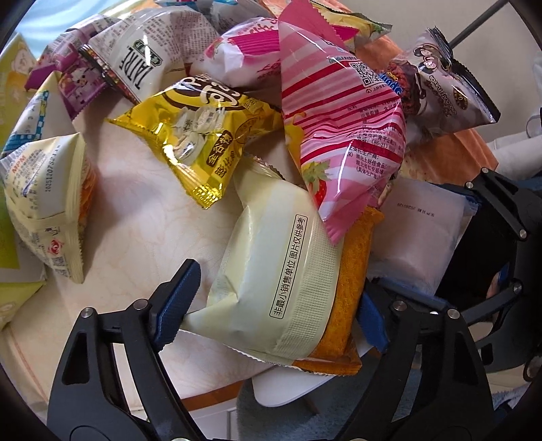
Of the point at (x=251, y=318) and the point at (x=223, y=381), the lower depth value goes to the point at (x=251, y=318).
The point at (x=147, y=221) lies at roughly 12 centimeters from the camera.
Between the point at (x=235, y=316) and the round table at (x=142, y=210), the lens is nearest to the point at (x=235, y=316).
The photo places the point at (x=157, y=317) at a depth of 6 centimeters.
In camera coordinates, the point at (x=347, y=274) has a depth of 8 centimeters.
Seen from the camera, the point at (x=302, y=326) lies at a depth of 8 centimeters.
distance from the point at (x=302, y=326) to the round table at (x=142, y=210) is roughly 11 centimeters
